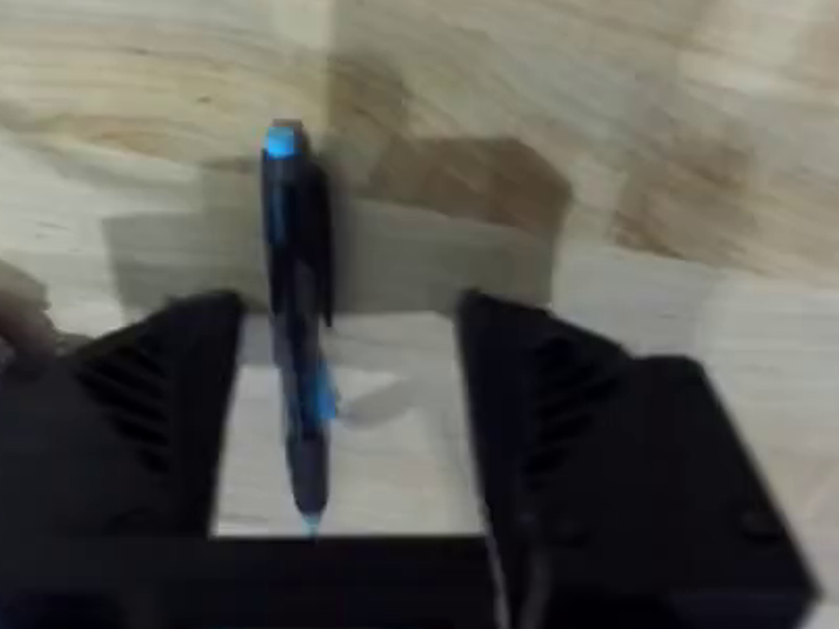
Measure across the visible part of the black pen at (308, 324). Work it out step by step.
Real span ~ 1.6 cm
Edge pixels: (273, 326), (330, 324)
Span in the image = sqrt((330 - 273)**2 + (326 - 324)**2) = 57 px
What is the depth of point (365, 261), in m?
0.197
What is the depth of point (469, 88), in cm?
16.9
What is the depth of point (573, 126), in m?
0.174
